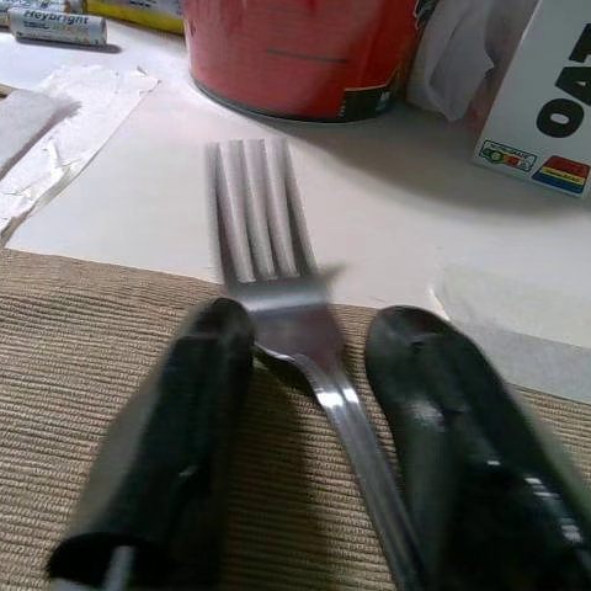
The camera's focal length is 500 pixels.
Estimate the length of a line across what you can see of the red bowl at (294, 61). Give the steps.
Physical size ≈ 9.5 cm
Opposite edges: (190, 61), (408, 61)
Size in the image = 408 - 190 = 218 px
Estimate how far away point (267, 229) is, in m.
0.15
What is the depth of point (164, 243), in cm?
14.0
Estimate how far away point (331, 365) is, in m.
0.11
